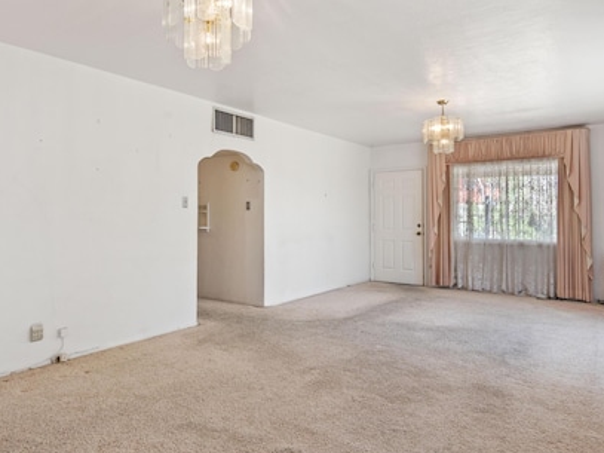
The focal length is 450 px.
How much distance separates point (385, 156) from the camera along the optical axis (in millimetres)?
8311

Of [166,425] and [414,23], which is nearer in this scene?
[166,425]

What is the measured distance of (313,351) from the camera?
13.4 feet

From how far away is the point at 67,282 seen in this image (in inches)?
143

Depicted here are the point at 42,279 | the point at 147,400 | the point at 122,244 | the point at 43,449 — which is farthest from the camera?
the point at 122,244

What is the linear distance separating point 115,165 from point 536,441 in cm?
369

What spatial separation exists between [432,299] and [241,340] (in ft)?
11.0

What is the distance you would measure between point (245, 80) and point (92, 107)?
1422 millimetres

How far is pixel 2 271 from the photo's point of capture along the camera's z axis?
3.19 m

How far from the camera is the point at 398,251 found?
8197 mm

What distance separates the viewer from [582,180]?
6606mm

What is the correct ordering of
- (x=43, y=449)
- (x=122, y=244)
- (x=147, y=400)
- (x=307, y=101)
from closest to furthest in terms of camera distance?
(x=43, y=449), (x=147, y=400), (x=122, y=244), (x=307, y=101)

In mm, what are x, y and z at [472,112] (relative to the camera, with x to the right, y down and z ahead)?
(2059, -1407, 5713)

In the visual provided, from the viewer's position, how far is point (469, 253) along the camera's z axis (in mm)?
7463

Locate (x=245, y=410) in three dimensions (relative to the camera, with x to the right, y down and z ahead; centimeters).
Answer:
(-36, 113, 282)

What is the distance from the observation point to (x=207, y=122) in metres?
4.98

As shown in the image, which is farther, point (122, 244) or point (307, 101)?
point (307, 101)

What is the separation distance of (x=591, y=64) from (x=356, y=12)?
238cm

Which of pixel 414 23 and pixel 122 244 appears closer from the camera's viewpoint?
pixel 414 23

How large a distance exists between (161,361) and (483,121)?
5.08 meters

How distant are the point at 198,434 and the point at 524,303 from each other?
5.35 metres

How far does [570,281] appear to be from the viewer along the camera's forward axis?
6753mm

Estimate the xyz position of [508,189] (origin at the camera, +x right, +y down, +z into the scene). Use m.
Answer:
(3.08, -0.57, 7.15)
